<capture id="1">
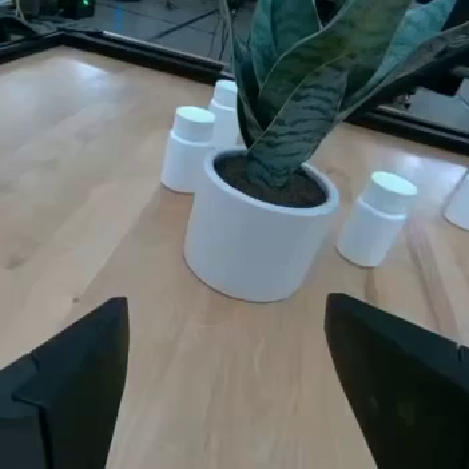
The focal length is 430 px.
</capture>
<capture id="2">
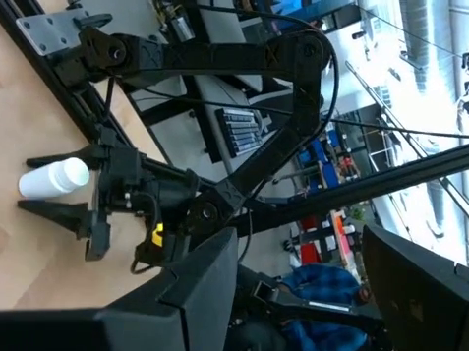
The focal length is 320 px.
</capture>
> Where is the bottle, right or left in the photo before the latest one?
Right.
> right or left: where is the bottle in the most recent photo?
Left.
